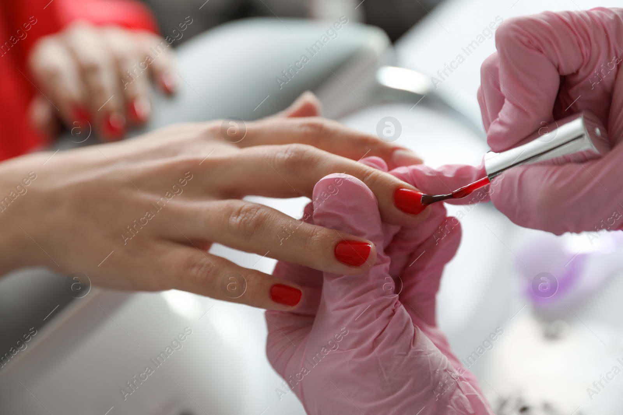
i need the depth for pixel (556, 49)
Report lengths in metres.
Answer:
The camera is 0.184 m from pixel (556, 49).
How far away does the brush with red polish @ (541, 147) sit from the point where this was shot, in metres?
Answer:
Its depth is about 0.175 m.
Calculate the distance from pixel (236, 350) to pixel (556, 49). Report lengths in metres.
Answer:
0.167 m or so.
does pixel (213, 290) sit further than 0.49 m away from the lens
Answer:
Nope
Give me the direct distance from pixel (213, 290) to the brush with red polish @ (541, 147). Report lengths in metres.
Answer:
That's roughly 0.128 m.
